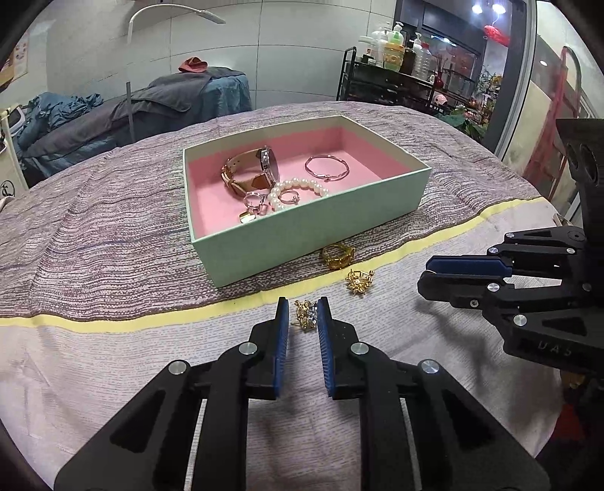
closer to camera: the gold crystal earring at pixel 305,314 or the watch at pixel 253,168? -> The gold crystal earring.
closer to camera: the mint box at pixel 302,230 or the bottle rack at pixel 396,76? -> The mint box.
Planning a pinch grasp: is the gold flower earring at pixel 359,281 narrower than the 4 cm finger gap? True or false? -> True.
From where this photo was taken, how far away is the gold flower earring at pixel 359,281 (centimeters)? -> 15.6 cm.
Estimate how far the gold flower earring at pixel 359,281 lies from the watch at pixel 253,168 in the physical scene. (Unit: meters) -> 0.181 m.
